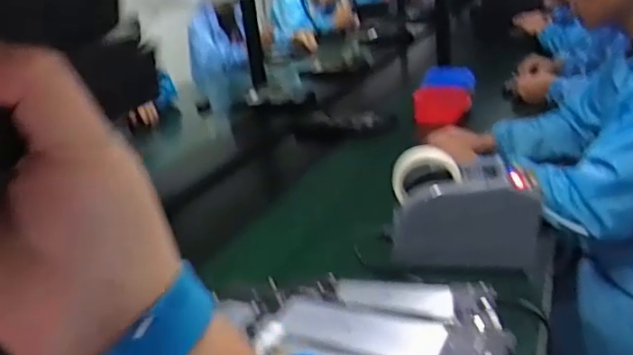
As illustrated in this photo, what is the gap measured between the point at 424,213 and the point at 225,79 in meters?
1.843

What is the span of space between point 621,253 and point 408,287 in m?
0.575

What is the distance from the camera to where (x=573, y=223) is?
0.926 meters

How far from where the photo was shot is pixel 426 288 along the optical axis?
0.657 m

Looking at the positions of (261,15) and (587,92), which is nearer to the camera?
(587,92)

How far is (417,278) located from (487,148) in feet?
1.398

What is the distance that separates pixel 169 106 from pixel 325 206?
42.19 inches

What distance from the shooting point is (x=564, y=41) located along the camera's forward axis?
2.185 meters

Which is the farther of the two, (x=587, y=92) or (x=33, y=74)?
(x=587, y=92)

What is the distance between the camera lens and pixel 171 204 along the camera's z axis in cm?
140.8

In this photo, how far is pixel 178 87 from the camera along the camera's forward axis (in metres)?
2.048

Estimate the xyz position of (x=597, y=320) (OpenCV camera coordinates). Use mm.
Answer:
(531, 270, 1109)

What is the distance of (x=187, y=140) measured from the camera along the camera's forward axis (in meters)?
2.059

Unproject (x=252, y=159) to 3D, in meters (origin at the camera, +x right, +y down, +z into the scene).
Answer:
(-0.170, -0.046, 1.543)

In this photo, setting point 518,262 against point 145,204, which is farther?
point 518,262

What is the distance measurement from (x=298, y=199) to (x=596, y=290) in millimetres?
622

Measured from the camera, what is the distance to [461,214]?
852mm

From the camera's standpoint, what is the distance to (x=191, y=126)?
2035 mm

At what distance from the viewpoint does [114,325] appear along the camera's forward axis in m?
0.184

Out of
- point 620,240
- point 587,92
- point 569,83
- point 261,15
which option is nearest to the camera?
point 620,240

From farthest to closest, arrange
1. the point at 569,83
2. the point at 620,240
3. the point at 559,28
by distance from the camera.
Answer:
the point at 559,28, the point at 569,83, the point at 620,240

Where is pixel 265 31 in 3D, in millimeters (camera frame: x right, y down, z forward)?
(-232, -664, 2673)
